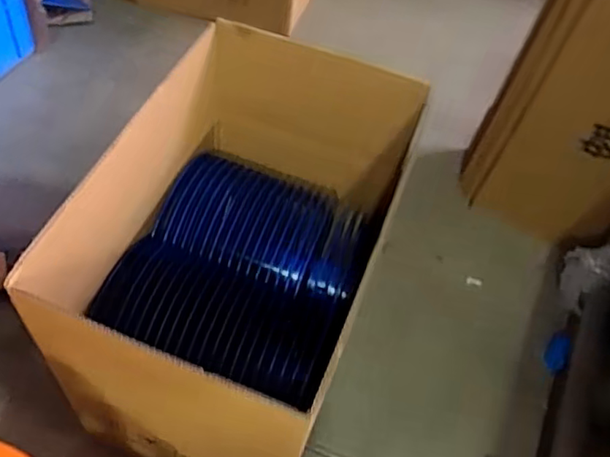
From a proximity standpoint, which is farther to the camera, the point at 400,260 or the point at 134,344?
the point at 400,260

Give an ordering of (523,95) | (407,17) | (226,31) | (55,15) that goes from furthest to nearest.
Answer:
1. (407,17)
2. (55,15)
3. (523,95)
4. (226,31)

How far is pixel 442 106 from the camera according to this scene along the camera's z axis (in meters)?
1.590

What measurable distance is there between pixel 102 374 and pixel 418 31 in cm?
195.4

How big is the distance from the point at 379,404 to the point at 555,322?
0.425 metres

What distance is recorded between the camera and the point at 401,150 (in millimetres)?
975

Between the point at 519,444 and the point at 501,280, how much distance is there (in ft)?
1.223

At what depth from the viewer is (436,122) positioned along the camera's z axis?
1.598 m

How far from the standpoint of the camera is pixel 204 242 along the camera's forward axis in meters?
0.970

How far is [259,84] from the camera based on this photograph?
99.9cm

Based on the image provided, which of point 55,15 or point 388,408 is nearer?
point 388,408

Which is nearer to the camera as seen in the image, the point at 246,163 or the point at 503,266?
the point at 246,163

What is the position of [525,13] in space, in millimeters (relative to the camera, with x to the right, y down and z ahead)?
(744, -736, 2130)

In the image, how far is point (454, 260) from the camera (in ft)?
4.495

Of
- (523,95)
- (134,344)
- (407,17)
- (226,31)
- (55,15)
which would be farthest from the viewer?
(407,17)

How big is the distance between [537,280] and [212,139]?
76.9 cm

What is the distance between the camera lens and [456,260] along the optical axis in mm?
1371

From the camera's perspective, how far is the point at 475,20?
2186mm

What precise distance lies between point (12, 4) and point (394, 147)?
1.172 meters

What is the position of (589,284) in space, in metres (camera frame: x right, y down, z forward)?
(0.550, 0.112, 1.205)

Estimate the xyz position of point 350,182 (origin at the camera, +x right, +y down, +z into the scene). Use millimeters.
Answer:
(77, -81, 1052)

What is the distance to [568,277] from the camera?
126.0 cm

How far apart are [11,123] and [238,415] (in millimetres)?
1253
